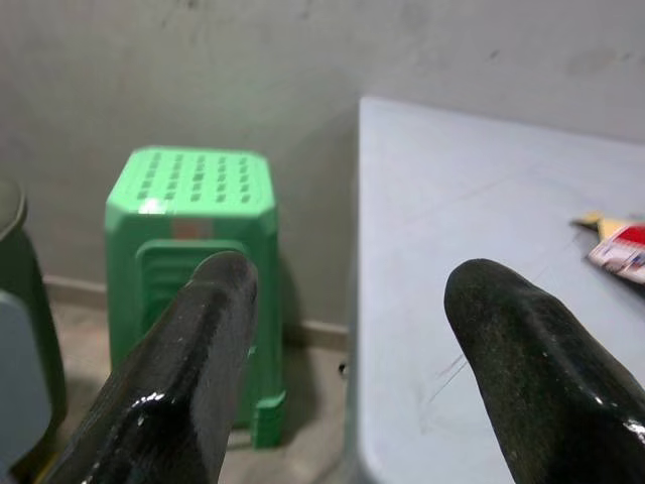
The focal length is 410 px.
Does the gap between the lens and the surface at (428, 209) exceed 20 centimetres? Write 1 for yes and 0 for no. 1
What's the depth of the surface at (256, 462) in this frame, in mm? 889 millimetres
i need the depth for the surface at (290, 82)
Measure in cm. 84.0 centimetres
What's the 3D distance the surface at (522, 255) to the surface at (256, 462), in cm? 78.3 centimetres
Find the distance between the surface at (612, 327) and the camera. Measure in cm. 28.8 centimetres
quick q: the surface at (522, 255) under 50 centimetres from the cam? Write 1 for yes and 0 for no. 1
